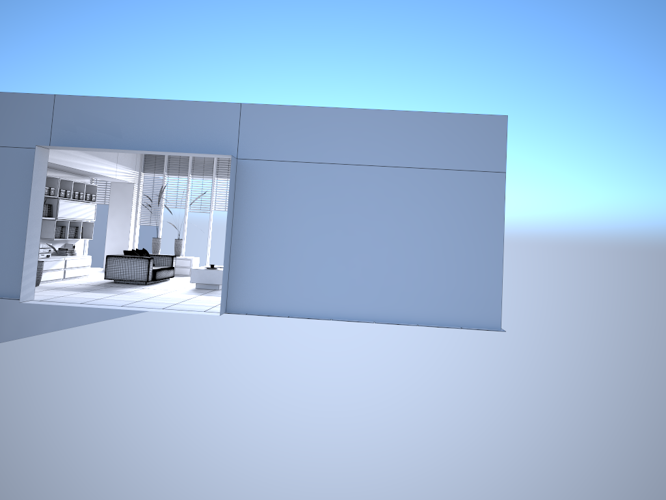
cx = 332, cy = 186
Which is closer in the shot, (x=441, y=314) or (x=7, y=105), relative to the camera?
(x=441, y=314)

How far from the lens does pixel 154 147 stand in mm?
8493

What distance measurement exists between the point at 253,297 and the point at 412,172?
292cm

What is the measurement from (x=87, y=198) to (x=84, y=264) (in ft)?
4.99

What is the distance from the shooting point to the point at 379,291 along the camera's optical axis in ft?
26.7

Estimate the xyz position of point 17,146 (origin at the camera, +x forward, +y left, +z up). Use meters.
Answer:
(8.59, 4.73, 0.60)

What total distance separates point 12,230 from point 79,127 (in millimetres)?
1798

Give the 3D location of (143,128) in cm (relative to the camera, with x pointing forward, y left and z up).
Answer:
(853, 282, 86)

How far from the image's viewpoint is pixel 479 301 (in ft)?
26.5

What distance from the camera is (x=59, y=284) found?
34.9ft

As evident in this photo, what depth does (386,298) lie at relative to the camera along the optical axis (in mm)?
8139

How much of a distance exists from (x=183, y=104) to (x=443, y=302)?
476 cm

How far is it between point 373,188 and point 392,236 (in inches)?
28.9

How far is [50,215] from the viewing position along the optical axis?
11.4 metres

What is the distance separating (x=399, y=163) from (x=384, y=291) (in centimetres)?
184

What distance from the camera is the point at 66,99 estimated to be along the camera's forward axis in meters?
8.62

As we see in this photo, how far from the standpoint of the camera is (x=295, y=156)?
27.5ft

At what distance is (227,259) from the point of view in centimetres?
813

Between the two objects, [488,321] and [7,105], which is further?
[7,105]

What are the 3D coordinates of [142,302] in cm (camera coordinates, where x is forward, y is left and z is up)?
(877, 291, -178)
